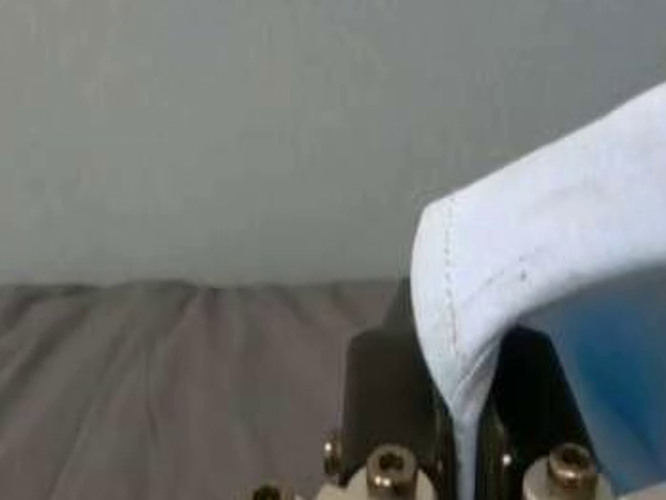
Depth estimate for pixel <481, 18>, please. I need it in cm.
44.6cm.
Pixel <659, 0> vs pixel <73, 96>: is the first one nearer the camera? Return a boolean.
True
From this vantage point, how far off is pixel <237, 216>? I need it in cm.
57.4cm.
